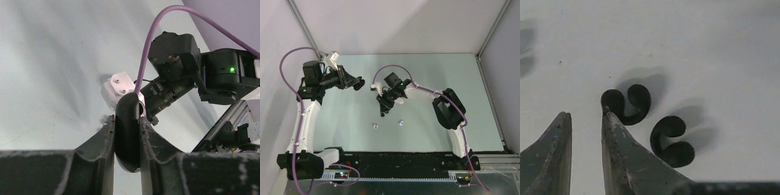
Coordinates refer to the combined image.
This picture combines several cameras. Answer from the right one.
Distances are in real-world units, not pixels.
<question>how far apart point (x=704, y=48) and point (x=712, y=18)
Use a full sentence.</question>
<answer>The distance from point (x=704, y=48) to point (x=712, y=18) is 0.015 meters.</answer>
<question>distance camera point (x=753, y=81)
Use a full sentence.</question>
<answer>From where the picture was taken, point (x=753, y=81) is about 0.184 meters away.</answer>
<question>Distance between point (x=695, y=94) and point (x=547, y=186) please
Use a full sentence.</question>
<answer>Point (x=547, y=186) lies at a distance from point (x=695, y=94) of about 0.131 meters.</answer>
<question>How far off is point (x=695, y=94) from whoever took this picture? Use a full sentence.</question>
<answer>Point (x=695, y=94) sits 0.191 meters from the camera.</answer>
<question>How much further away from here is point (x=704, y=48) than point (x=547, y=186)? Use a full sentence.</question>
<answer>The depth of point (x=704, y=48) minus the depth of point (x=547, y=186) comes out to 0.116 meters.</answer>
<question>Could you tell me how far apart point (x=748, y=7) and point (x=619, y=94) really are? Use a full sentence.</question>
<answer>The distance separating point (x=748, y=7) and point (x=619, y=94) is roughly 0.078 meters.</answer>
